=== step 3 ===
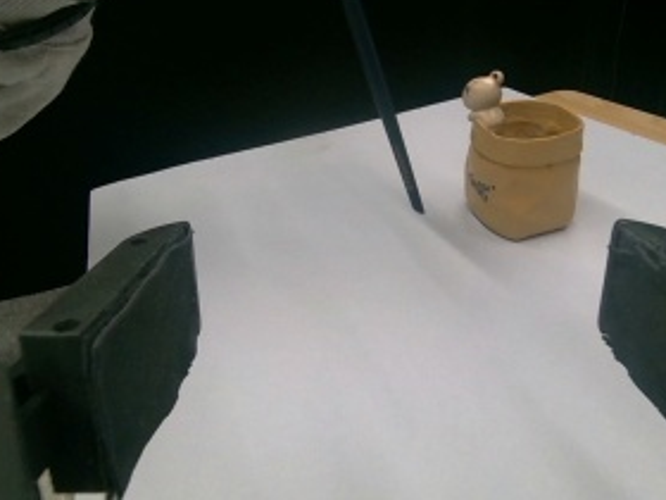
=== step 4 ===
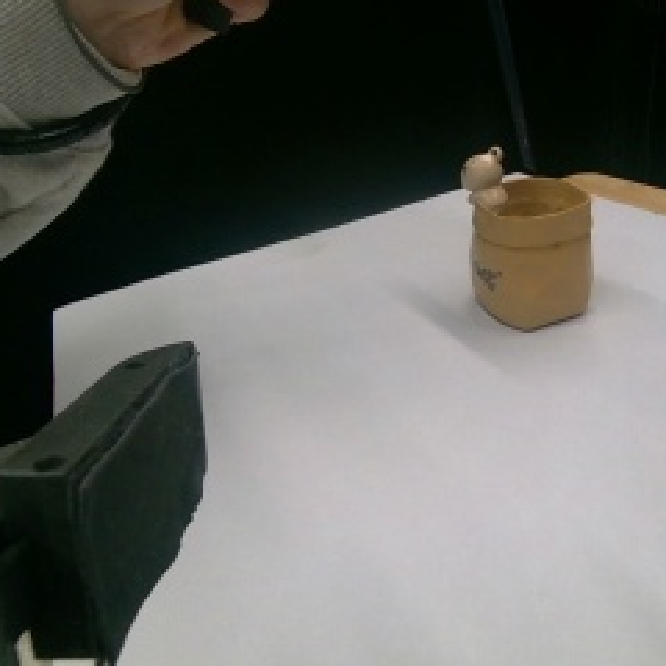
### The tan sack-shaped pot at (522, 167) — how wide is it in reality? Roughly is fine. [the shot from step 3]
Approx. 76 millimeters

